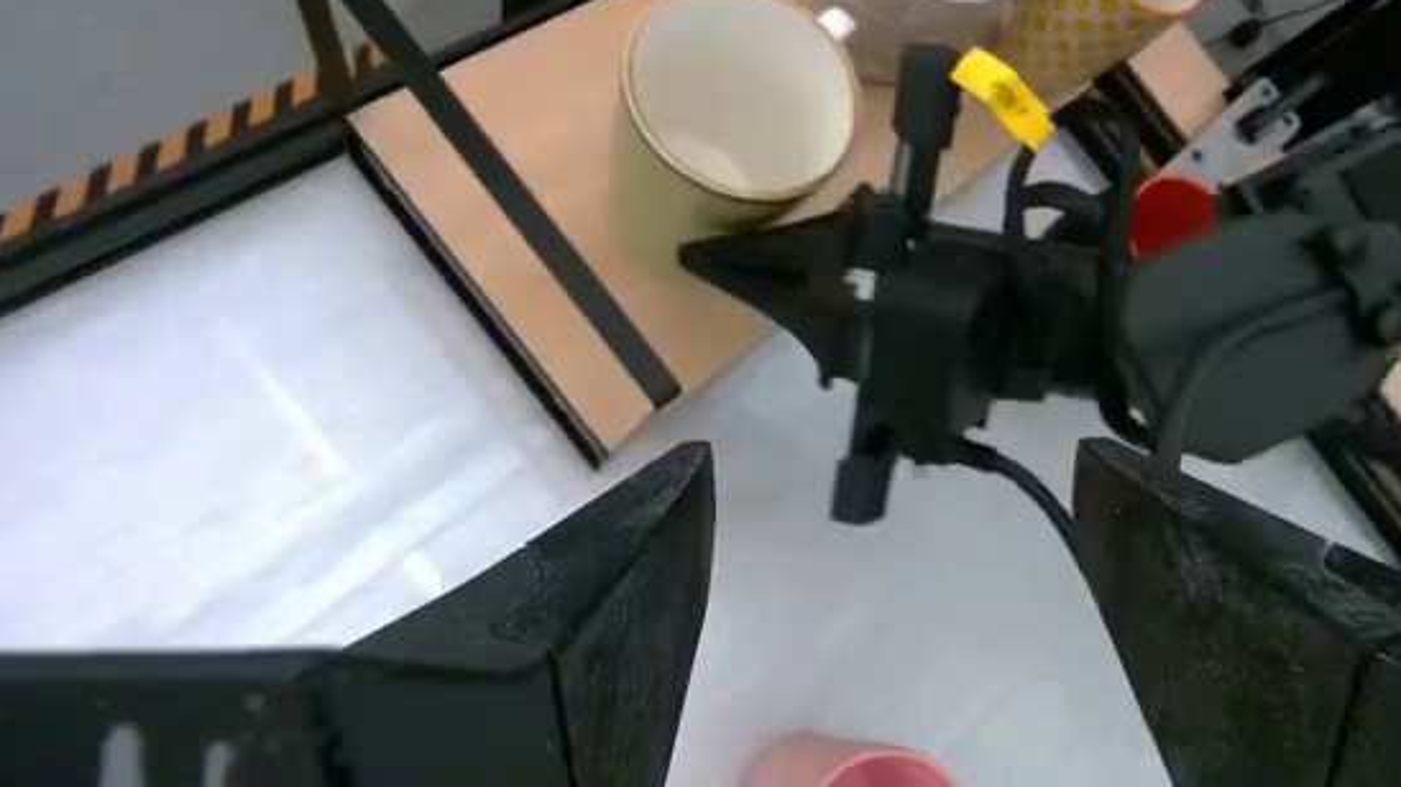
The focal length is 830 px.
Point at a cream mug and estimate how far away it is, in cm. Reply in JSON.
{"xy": [737, 126], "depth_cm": 32.9}
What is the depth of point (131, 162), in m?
1.106
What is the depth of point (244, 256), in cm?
38.3
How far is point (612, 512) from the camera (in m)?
0.082
